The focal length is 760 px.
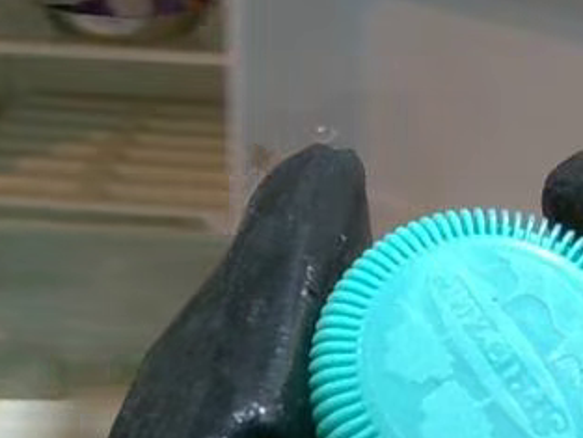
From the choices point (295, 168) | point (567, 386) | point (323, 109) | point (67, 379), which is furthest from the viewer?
point (67, 379)

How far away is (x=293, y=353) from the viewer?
0.066 meters

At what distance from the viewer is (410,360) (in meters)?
0.064

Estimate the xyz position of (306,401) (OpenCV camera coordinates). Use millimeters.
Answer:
(1, 15, 65)

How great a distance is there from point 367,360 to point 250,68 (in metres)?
0.355

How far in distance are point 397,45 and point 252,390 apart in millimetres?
375

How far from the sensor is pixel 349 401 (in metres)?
0.064

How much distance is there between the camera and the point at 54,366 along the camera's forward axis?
0.872 m

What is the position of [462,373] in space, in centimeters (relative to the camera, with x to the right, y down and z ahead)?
(1.4, 1.3, 6.4)

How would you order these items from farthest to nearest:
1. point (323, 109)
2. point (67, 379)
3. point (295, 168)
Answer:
1. point (67, 379)
2. point (323, 109)
3. point (295, 168)

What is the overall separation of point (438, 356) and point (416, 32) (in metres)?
0.359

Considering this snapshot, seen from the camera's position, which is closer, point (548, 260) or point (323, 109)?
point (548, 260)

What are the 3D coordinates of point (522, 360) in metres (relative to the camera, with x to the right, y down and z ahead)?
(0.019, 0.012, 0.063)

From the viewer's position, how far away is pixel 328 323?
68 mm

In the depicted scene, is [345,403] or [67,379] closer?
[345,403]

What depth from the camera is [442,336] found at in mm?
65

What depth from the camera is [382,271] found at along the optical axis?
0.227 feet

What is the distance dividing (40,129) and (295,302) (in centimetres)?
87.3

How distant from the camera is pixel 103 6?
68.1cm

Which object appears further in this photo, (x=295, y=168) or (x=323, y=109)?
(x=323, y=109)

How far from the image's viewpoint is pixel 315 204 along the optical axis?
8.1cm

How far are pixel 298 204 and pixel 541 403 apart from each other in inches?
1.27
